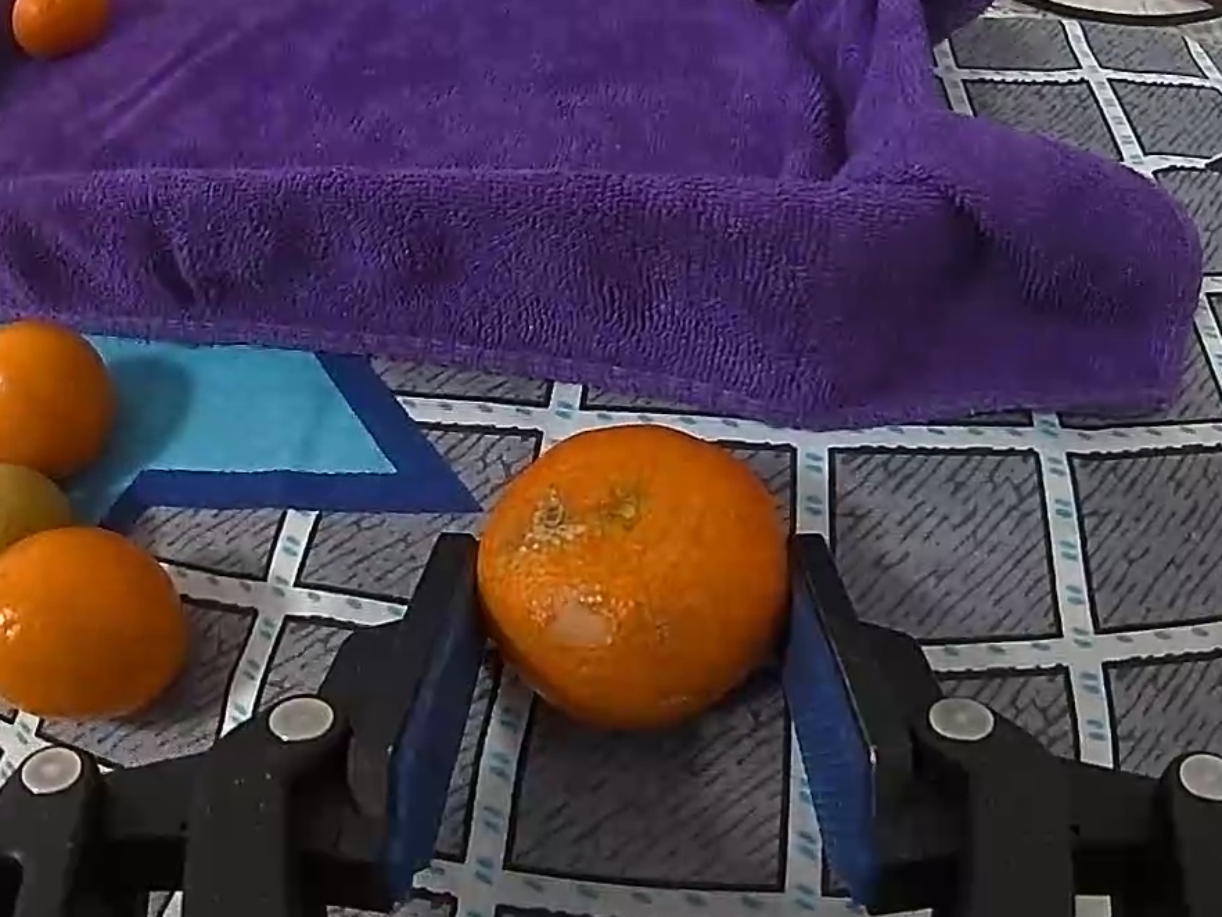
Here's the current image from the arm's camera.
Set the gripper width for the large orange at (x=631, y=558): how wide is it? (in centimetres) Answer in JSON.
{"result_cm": 3.9}
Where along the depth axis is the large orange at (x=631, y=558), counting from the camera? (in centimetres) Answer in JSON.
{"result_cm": 9.7}
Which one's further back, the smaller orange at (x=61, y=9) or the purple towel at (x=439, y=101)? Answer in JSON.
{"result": "smaller orange"}
